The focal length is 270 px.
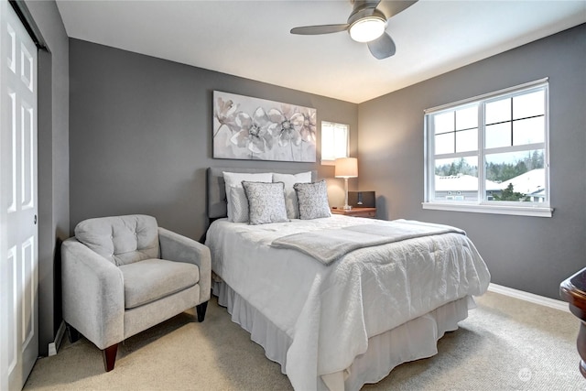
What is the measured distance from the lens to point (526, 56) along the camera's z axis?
274 centimetres

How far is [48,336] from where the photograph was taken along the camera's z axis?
6.03 feet

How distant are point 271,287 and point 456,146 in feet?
9.90

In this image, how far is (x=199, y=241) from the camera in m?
3.21

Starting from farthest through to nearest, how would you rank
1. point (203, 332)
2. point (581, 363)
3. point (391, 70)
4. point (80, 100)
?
point (391, 70), point (80, 100), point (203, 332), point (581, 363)

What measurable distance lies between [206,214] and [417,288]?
7.84ft

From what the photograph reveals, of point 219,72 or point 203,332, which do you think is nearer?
point 203,332

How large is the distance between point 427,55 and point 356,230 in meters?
2.18

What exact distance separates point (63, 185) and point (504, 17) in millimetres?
3914

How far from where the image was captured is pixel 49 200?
1.86 meters

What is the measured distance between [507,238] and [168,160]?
372 centimetres

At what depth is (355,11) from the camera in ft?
6.31

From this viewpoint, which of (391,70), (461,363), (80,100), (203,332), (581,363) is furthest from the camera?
(391,70)

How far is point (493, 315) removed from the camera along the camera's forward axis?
2391 mm

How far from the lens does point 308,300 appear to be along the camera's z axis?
1.39 metres

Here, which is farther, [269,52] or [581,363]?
[269,52]

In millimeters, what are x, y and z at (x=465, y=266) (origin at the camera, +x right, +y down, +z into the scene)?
(1278, 522, 2035)

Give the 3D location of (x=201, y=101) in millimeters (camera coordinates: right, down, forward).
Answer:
(-1062, -1100, 3205)

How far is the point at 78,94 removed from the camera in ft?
8.41

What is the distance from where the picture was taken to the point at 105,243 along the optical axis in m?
2.16

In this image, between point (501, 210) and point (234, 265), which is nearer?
point (234, 265)

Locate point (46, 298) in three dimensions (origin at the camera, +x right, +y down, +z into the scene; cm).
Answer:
(-165, 69, 184)

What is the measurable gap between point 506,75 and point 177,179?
370cm
